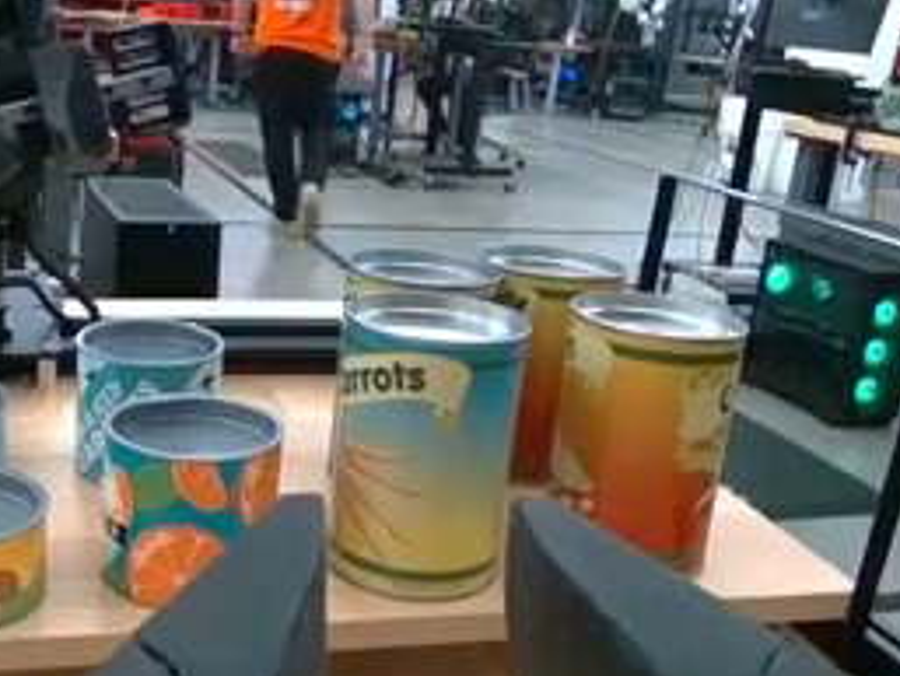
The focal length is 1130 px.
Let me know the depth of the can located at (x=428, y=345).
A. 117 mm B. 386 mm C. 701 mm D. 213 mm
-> B
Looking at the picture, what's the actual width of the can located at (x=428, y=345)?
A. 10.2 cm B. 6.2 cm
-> B
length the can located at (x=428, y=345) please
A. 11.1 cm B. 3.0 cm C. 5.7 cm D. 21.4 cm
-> A
